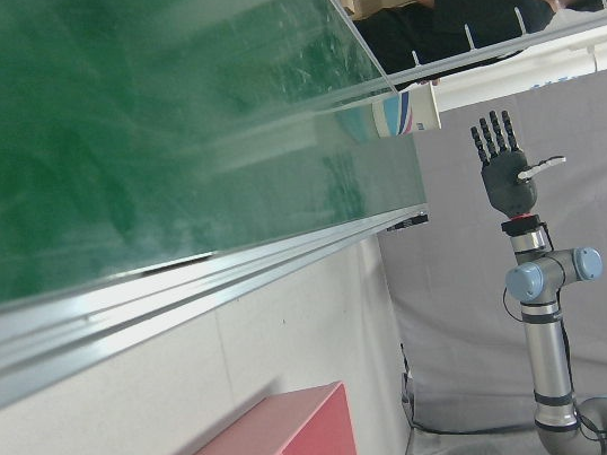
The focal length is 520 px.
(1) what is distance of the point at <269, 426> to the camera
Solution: ~543 mm
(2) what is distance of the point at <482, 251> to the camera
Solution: ~1611 mm
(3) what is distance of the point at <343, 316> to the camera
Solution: ~1110 mm
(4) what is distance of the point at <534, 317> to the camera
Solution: ~1124 mm
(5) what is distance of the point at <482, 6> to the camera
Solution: ~1637 mm
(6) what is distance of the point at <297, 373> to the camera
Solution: ~801 mm
